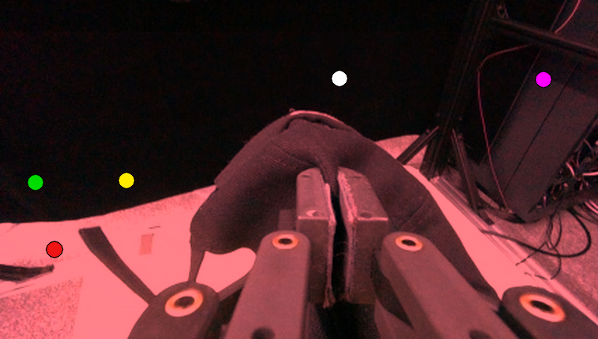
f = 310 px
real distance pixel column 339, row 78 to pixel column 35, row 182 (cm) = 113.1
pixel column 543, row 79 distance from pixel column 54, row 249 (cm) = 200.2
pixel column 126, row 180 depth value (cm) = 114.3
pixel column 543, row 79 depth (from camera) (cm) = 106.5
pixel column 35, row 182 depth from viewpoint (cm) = 104.0
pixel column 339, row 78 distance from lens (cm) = 116.8
